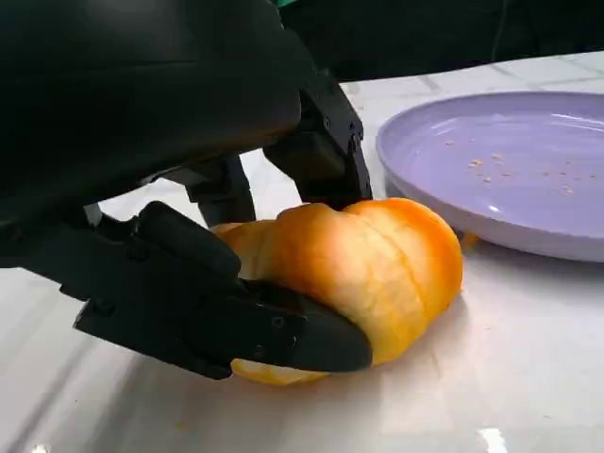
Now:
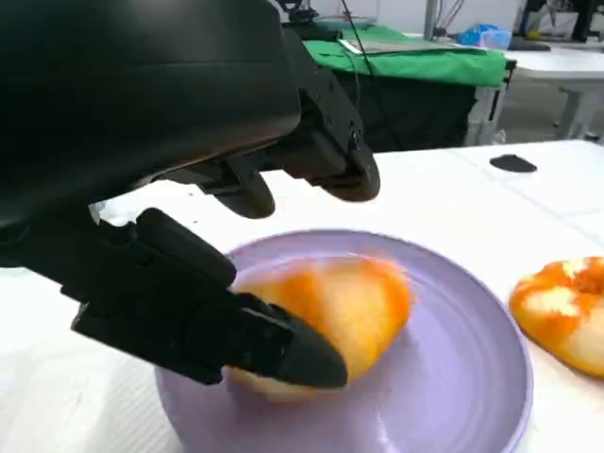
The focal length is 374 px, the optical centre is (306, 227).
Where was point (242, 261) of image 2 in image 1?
[446, 115]
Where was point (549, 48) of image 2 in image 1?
out of view
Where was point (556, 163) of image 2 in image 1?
out of view
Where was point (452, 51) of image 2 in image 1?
out of view
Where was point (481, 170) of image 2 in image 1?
out of view
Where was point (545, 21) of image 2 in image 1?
out of view
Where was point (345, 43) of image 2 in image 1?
out of view
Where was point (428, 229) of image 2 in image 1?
out of view
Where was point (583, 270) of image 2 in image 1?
out of view
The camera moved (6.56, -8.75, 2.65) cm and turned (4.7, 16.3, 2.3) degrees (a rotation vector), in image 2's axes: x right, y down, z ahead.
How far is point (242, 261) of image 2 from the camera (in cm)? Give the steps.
Match in image 1: (446, 115)
Lens distortion: small
With the camera's turn undone = (446, 115) rotated by (-4.7, -16.3, -2.3) degrees = (328, 150)
Disparity in y = 150 - 261 = -111 px
Pixels from centre = 150 - 227 = -77 px
Depth = (focal length * move down - pixels from centre * move ahead) / disparity = (374 * (-8.75) - (-77) * 2.65) / (-111) = (-3272.5 - (-204.05)) / (-111) = -3068.45 / (-111) = 27.6 cm
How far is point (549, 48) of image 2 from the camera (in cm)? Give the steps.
Match in image 1: out of view, so can't triangulate
Estimated depth: about 130.6 cm
